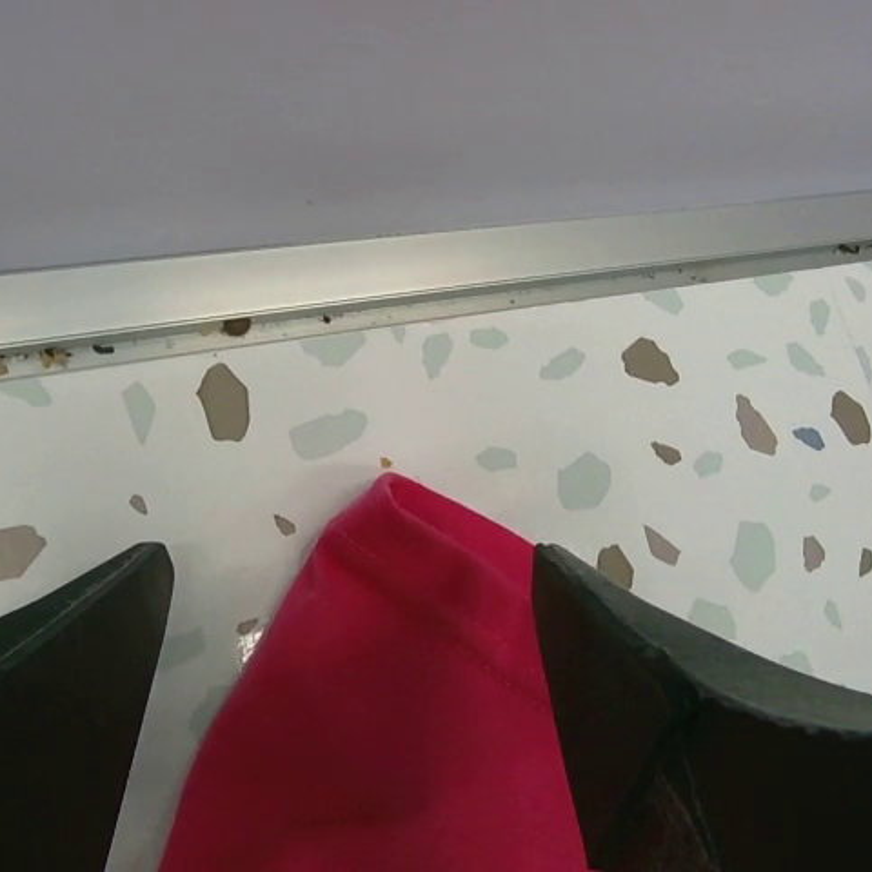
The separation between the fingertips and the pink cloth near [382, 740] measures 4.5 cm.
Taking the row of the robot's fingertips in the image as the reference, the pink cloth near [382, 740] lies below it.
